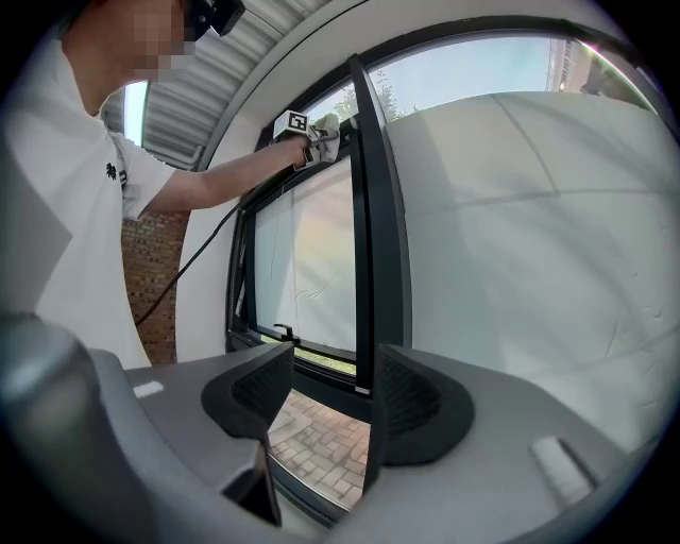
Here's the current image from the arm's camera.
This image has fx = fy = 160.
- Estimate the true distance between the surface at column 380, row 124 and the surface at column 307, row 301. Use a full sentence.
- The actual distance between the surface at column 380, row 124 and the surface at column 307, row 301 is close to 0.618 m.
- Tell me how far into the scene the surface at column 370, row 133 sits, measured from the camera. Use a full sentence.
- The surface at column 370, row 133 is at a depth of 0.353 m.
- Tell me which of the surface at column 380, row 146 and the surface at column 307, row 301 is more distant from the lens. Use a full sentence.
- Of the surface at column 380, row 146 and the surface at column 307, row 301, the one farther from the camera is the surface at column 307, row 301.
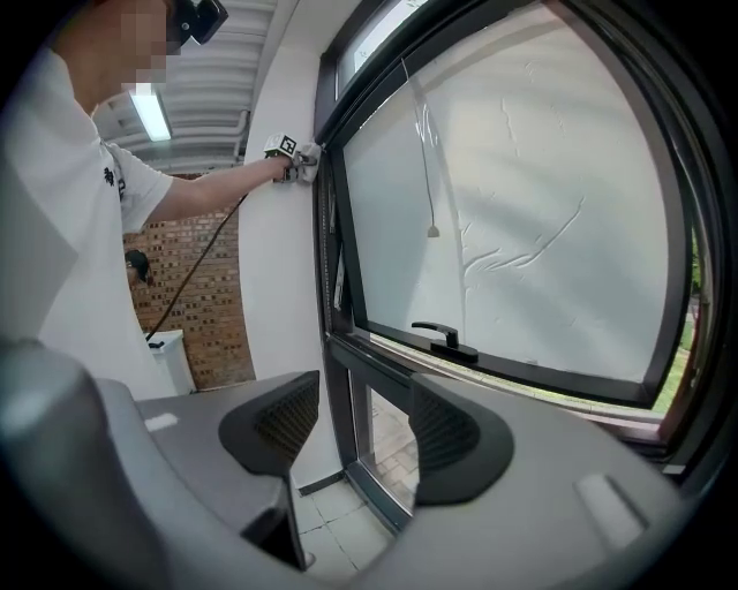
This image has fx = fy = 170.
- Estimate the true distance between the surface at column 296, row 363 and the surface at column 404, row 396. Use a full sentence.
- The actual distance between the surface at column 296, row 363 and the surface at column 404, row 396 is close to 0.401 m.
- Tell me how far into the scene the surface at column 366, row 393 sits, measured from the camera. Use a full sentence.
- The surface at column 366, row 393 is at a depth of 0.648 m.
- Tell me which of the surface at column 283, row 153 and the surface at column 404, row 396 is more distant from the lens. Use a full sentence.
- Of the surface at column 283, row 153 and the surface at column 404, row 396, the one farther from the camera is the surface at column 283, row 153.
